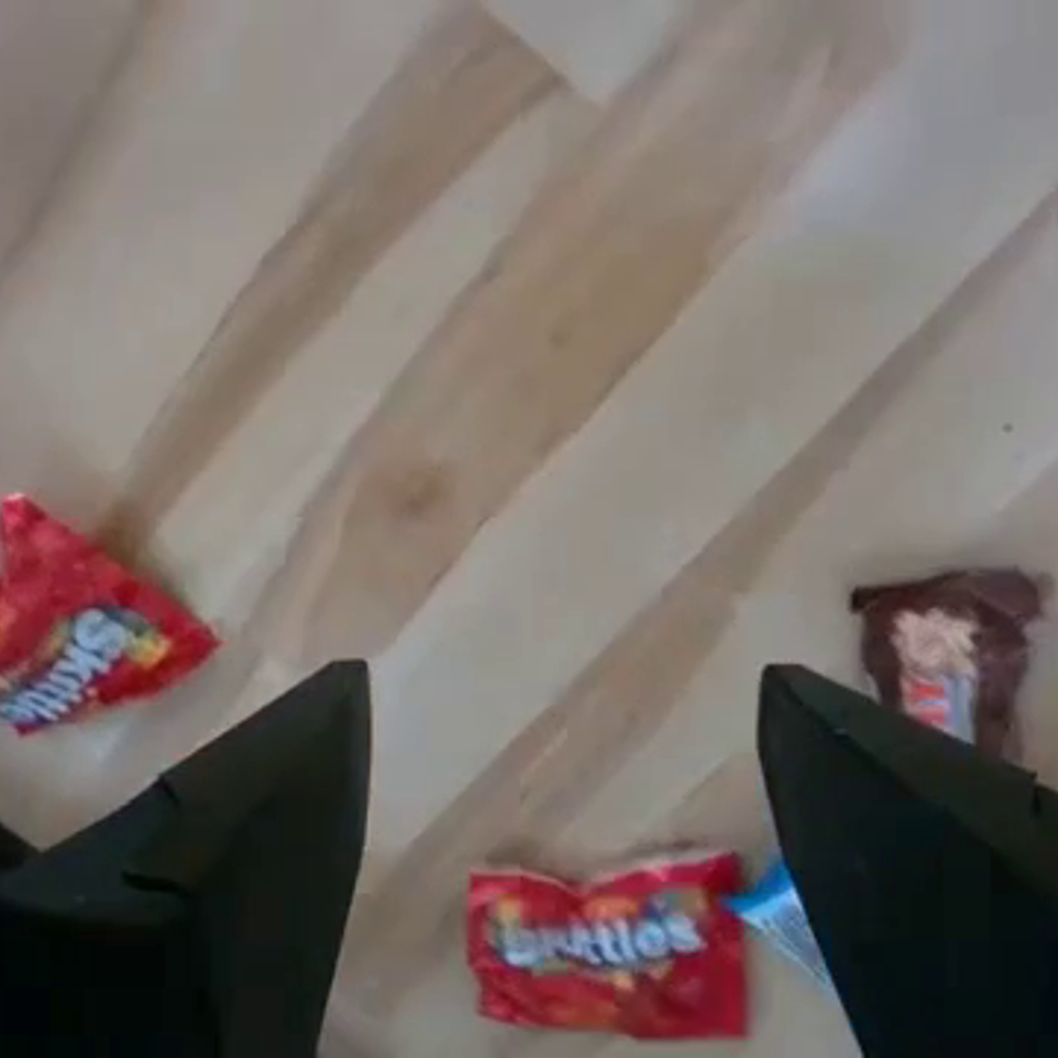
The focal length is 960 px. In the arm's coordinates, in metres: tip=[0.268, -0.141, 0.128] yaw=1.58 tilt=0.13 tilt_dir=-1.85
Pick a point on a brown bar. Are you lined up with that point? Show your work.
Brown bar: at (950, 653)
Spot straight below the gripper: (590, 447)
Gap right in the picture: about 0.086 m
Gap up in the picture: about -0.042 m
Picture right, in the arm's axes = (cos(yaw), sin(yaw)) = (cos(1.58), sin(1.58)) = (-0.009, 1.000)
Picture up, in the arm's axes = (-sin(yaw), cos(yaw)) = (-1.000, -0.009)
Move = gap right * picture right + gap up * picture up = 0.086 * (-0.009, 1.000) + (-0.042) * (-1.000, -0.009) = (0.041, 0.086) m
Goal = tip + move = (0.268, -0.141) + (0.041, 0.086) = (0.309, -0.055) m
Distance to move = sqrt(0.041^2 + 0.086^2) = 0.095 m
Lined up (within 0.02 m)? 0.095 >= 0.02, so no
